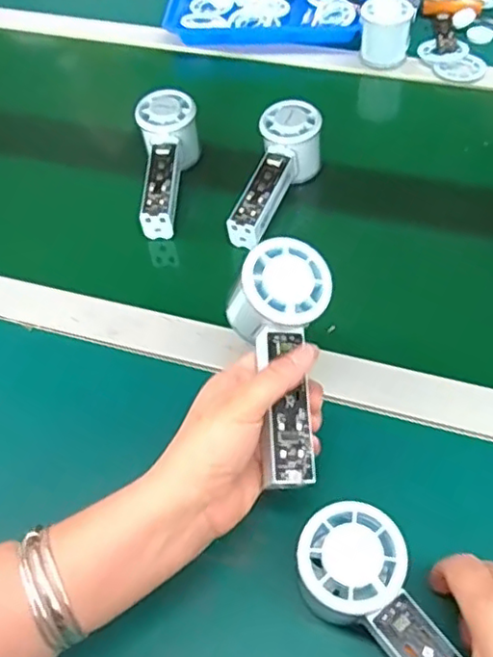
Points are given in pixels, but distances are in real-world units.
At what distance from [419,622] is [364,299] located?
1.118 feet

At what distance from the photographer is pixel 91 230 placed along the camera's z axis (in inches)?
38.01

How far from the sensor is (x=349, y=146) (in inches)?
31.76

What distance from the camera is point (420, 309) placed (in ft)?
1.979

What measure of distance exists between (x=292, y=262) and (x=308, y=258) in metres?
0.012

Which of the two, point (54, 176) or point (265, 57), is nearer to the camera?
point (265, 57)

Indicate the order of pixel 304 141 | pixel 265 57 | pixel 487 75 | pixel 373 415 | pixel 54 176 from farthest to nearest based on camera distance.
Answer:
pixel 54 176
pixel 265 57
pixel 487 75
pixel 304 141
pixel 373 415

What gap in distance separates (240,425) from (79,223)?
68.3 centimetres

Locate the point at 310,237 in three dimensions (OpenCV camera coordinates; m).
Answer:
(0.064, -0.091, 0.634)

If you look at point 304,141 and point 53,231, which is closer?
point 304,141

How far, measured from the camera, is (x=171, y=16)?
80.1 cm

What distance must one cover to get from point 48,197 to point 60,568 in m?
0.709

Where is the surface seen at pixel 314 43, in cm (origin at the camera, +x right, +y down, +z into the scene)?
(8.3, -34.4, 77.2)

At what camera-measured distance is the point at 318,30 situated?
30.59 inches

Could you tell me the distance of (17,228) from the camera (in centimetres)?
95.0

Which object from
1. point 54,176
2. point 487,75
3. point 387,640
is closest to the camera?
point 387,640

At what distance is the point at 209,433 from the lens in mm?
351

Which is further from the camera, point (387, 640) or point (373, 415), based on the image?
point (373, 415)

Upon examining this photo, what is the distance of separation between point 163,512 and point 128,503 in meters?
0.021

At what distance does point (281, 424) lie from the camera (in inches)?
14.98

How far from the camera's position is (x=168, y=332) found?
513 millimetres

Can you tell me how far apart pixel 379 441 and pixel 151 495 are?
162 millimetres

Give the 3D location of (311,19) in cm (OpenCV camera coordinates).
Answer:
(8.3, -39.3, 81.3)
